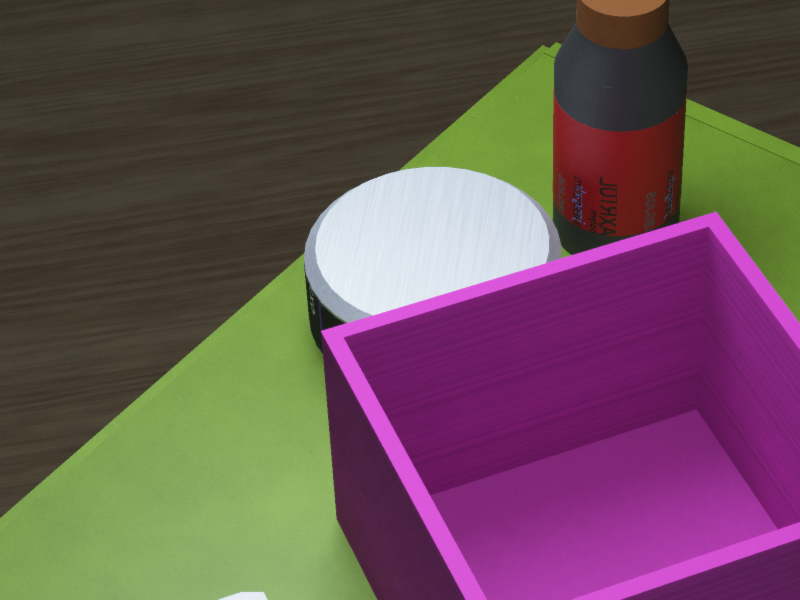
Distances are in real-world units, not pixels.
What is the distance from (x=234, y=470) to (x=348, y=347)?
0.097 meters

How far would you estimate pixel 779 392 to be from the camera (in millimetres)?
724

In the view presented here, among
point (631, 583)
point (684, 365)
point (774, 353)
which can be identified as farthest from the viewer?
point (684, 365)

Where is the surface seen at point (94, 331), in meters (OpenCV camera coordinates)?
(-0.301, 0.031, 2.429)

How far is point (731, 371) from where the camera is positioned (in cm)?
75.6

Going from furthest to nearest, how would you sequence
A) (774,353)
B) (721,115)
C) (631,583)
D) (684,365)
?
1. (721,115)
2. (684,365)
3. (774,353)
4. (631,583)

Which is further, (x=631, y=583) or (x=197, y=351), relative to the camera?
(x=197, y=351)

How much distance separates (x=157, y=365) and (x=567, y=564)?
166.7cm

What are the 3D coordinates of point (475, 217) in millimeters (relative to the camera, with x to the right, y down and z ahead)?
(25, -27, 818)

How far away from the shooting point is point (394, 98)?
8.773 feet

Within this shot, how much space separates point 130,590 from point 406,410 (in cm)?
10.2

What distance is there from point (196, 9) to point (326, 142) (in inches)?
11.24

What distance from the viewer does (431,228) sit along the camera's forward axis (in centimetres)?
81.5

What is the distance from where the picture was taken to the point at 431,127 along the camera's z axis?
8.649 ft

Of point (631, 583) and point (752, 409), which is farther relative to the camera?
point (752, 409)

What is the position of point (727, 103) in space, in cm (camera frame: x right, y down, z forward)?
(35.2, -21.1, 264.7)

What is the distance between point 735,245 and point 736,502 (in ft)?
0.281

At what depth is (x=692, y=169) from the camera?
0.884 meters

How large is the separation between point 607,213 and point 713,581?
0.211m

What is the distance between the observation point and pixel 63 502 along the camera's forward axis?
0.780 meters

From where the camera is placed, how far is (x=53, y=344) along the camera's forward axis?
241.8 centimetres

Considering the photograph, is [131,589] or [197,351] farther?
[197,351]

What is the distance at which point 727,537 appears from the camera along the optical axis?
0.755 meters
